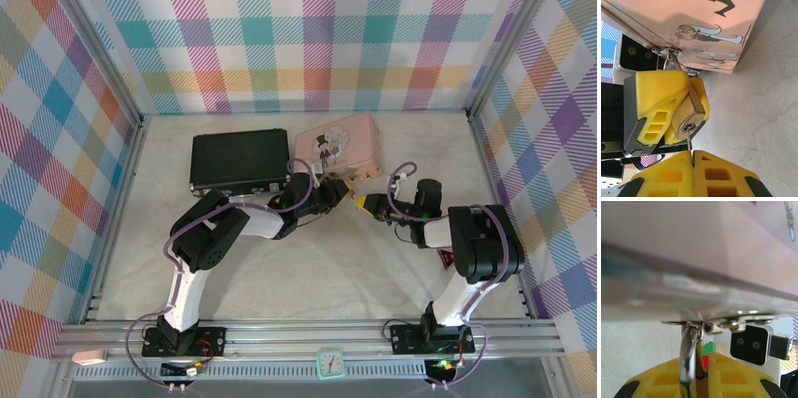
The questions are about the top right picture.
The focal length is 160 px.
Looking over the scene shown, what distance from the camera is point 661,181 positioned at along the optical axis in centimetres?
6.9

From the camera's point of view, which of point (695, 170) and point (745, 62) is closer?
point (695, 170)

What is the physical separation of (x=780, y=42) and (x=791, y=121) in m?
0.08

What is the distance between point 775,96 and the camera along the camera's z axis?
16.3cm

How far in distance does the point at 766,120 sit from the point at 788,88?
0.04 meters

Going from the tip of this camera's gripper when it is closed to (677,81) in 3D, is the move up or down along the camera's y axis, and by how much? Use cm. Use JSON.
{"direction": "up", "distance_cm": 4.6}

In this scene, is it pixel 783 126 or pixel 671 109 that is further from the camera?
pixel 783 126

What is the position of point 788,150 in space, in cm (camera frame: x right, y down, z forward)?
(7.6, 4.5, 14.1)

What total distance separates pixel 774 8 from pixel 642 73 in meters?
0.17

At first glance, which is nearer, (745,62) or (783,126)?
(783,126)

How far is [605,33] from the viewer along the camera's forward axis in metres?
0.71

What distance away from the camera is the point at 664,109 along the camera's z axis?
0.10 metres

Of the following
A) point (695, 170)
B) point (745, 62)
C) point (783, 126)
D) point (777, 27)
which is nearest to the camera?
point (695, 170)

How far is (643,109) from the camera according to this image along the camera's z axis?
97mm

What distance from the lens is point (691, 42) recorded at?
11.9 cm

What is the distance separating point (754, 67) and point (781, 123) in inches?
3.07

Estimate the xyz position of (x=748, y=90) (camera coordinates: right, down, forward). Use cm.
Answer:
(6.1, -0.9, 20.5)

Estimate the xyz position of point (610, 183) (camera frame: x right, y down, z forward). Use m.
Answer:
(-0.133, 0.128, 0.233)

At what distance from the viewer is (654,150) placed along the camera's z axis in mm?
144

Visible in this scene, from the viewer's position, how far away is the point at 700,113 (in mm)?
95

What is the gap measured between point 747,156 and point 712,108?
0.386 feet

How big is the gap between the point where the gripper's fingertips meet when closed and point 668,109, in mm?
34

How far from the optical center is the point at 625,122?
118 millimetres

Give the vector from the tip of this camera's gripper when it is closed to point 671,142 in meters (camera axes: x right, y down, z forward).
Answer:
(-0.020, 0.002, 0.042)

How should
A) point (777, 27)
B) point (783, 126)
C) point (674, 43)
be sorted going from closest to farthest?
point (674, 43)
point (783, 126)
point (777, 27)

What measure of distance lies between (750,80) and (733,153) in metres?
0.10

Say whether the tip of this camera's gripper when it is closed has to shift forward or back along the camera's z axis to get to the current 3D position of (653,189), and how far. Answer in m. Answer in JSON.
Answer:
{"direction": "back", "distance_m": 0.035}
